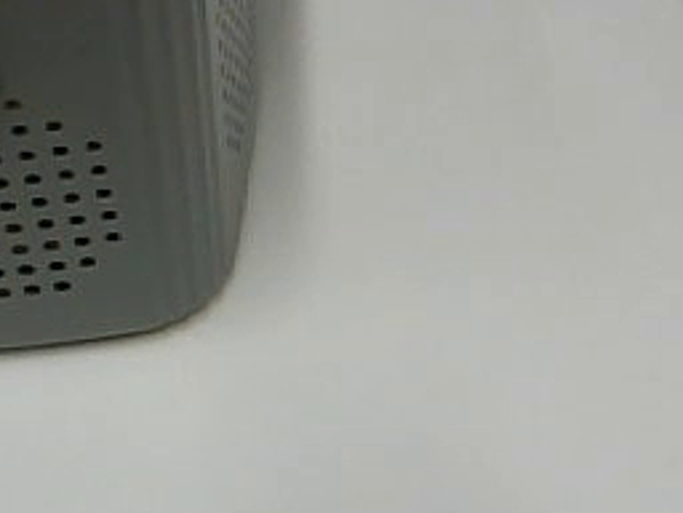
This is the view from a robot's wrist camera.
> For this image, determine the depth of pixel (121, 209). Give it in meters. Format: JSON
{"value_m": 0.426}
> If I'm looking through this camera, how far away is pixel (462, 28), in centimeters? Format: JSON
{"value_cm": 60.3}
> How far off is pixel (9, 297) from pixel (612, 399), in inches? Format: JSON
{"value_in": 8.3}
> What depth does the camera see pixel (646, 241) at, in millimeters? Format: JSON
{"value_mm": 505}
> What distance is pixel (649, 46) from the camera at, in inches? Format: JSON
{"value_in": 23.1}
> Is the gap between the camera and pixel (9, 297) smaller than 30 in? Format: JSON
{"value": true}
